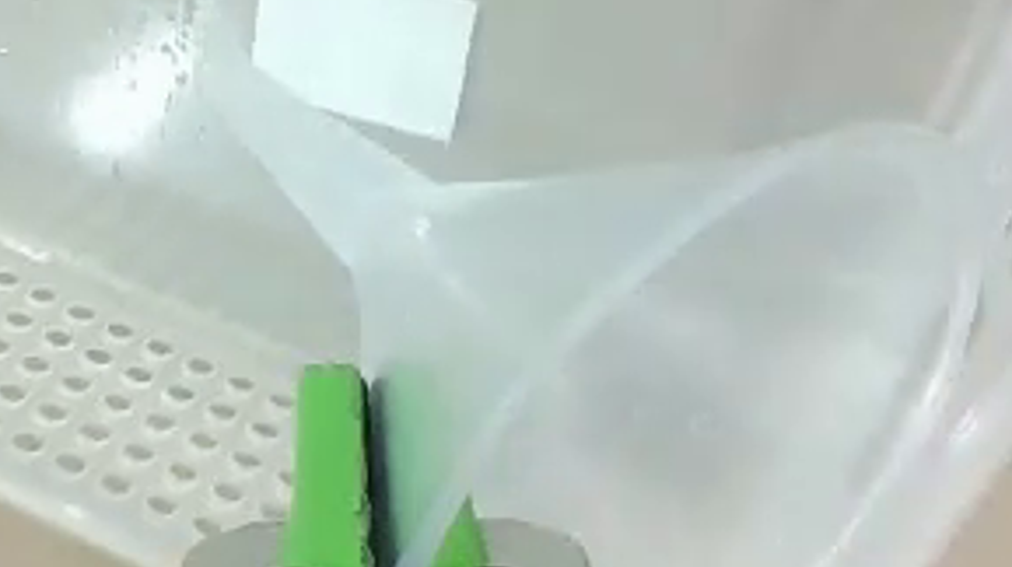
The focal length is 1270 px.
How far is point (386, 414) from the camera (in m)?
0.14
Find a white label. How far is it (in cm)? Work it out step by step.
Location: (362, 40)
Edge pixels: (258, 22), (462, 71)
Span in the image = √((462 − 258)² + (71 − 22)²) = 210 px
Real span ≈ 4.9 cm
Depth = focal length × real span ÷ span in the image = 1270 × 4.9 ÷ 210 = 29.6 cm
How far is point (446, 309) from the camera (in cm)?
13.9
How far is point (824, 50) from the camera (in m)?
0.25
